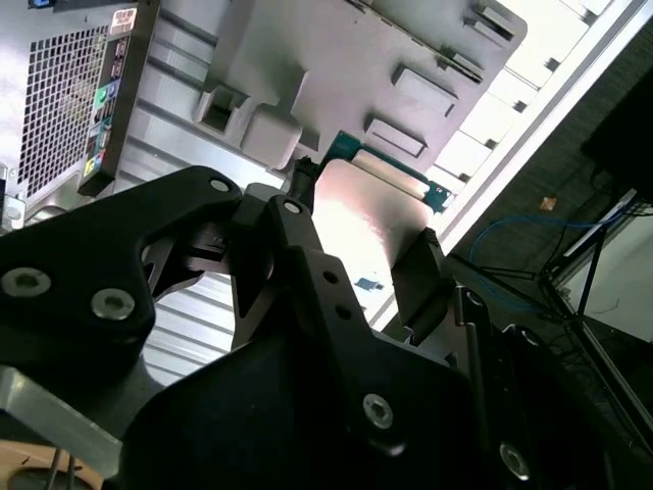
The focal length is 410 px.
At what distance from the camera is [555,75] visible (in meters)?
0.34

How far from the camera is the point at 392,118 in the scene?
35.8 cm

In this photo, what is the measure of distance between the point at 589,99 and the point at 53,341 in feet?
4.62

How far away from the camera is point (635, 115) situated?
110.2 cm

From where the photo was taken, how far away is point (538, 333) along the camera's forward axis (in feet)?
5.33

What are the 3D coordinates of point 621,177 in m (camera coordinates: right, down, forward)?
(0.812, -0.178, 1.094)

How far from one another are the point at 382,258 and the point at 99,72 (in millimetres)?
267

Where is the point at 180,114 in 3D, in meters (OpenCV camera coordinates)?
(-0.131, -0.115, 0.364)

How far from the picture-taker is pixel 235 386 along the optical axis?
6.6 centimetres

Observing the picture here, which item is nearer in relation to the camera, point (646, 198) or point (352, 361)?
point (352, 361)

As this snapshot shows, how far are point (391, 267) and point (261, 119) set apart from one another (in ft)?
0.39

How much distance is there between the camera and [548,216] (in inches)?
52.98

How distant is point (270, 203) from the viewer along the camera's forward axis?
0.372ft

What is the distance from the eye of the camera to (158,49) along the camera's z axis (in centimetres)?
33.1

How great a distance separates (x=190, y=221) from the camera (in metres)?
0.10

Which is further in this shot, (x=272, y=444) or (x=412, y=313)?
(x=412, y=313)

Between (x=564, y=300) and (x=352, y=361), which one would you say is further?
(x=564, y=300)

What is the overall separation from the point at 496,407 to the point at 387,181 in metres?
0.10

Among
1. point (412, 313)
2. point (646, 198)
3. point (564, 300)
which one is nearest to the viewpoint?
point (412, 313)

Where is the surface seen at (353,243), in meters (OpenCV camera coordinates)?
(0.011, 0.001, 0.154)

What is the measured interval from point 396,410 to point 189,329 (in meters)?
0.52

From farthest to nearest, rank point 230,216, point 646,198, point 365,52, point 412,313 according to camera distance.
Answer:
point 646,198 → point 365,52 → point 412,313 → point 230,216

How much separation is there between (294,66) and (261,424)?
32.4 cm
